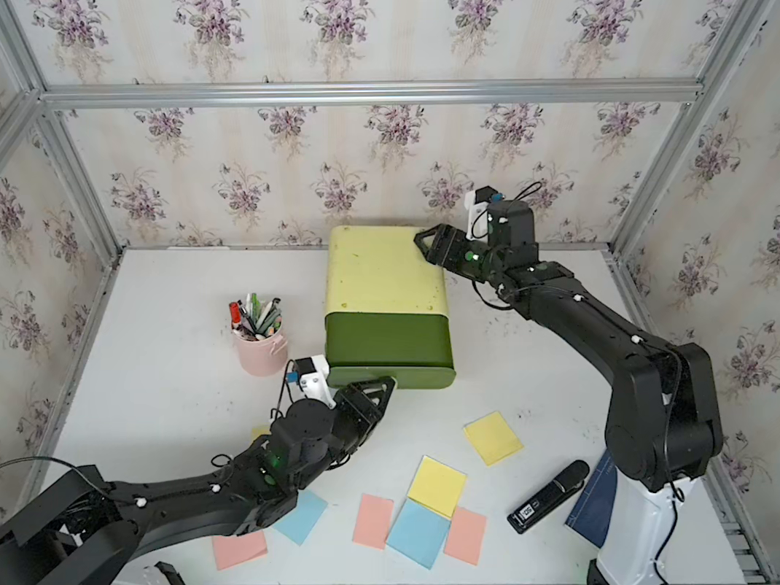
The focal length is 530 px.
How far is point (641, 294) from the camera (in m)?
1.210
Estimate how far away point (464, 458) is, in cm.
91.5
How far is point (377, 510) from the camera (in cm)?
86.2
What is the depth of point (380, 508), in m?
0.863
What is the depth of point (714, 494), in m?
0.892
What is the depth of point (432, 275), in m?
0.879
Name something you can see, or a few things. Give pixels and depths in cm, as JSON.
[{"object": "pink pen cup", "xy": [265, 356], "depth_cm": 96.2}, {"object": "pens in cup", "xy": [251, 317], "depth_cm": 98.1}]
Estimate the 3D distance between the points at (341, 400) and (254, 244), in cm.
63.6
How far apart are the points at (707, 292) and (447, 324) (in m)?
0.551
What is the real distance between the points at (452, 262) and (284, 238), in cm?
52.5
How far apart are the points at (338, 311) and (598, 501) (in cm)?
51.9
